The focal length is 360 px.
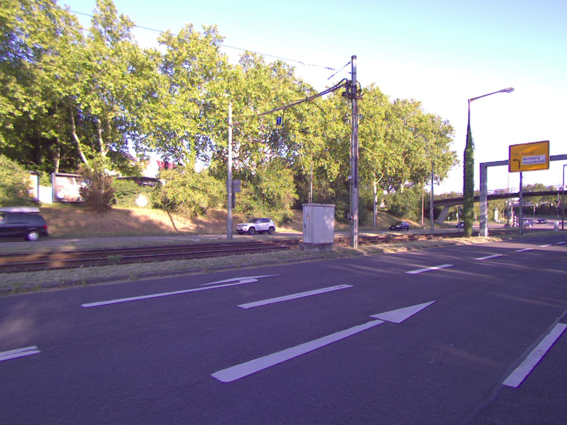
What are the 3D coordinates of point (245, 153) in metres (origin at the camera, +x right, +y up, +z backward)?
(-5.55, 8.19, -52.20)

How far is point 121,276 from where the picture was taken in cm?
799

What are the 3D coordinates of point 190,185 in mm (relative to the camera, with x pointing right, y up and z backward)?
(-10419, 2930, -40357)

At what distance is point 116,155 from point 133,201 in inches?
215

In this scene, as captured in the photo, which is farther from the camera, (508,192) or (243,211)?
(508,192)

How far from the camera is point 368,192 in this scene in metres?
76.3

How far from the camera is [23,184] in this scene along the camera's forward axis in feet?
90.9

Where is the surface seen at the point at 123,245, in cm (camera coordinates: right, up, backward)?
(-700, -141, -1567)

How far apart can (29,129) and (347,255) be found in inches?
1577

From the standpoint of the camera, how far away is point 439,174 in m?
80.3

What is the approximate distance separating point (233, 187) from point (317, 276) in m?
14.2

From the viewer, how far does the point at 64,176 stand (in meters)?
36.5

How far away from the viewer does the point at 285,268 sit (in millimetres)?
10213

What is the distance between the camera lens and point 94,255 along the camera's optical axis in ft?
42.5

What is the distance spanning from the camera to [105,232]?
2880 centimetres

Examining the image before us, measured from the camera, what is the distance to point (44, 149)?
39720 mm

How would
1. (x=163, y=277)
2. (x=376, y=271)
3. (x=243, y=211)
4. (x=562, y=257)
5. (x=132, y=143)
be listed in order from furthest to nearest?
1. (x=243, y=211)
2. (x=132, y=143)
3. (x=562, y=257)
4. (x=376, y=271)
5. (x=163, y=277)

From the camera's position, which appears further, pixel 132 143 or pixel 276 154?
pixel 276 154

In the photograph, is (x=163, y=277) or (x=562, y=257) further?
(x=562, y=257)

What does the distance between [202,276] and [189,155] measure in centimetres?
3362

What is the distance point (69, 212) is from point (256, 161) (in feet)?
75.6

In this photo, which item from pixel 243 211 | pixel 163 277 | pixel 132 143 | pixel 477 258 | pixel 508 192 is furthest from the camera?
pixel 508 192

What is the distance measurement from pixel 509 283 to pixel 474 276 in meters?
1.02
